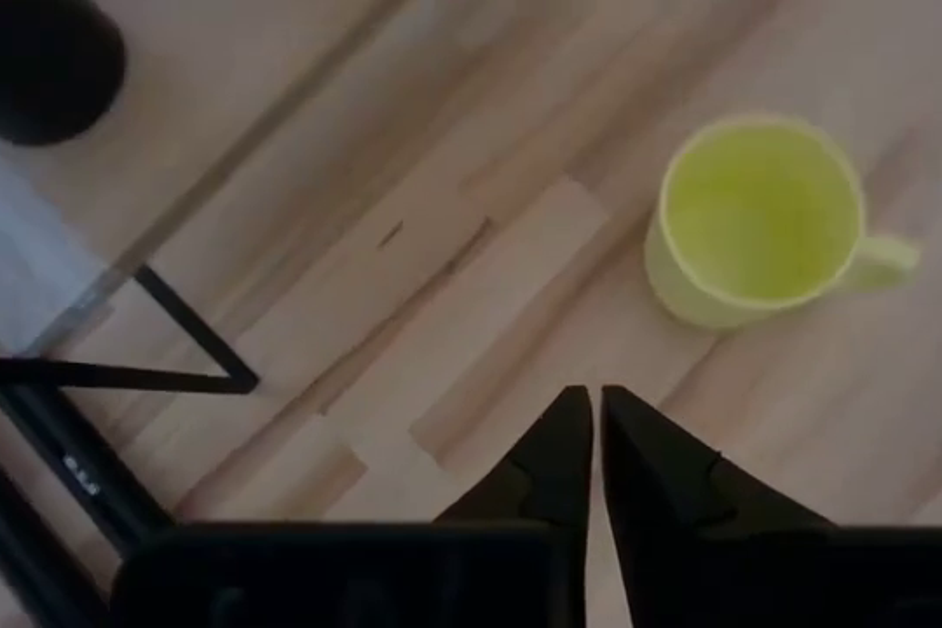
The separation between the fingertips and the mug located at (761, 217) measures 9.7 inches.
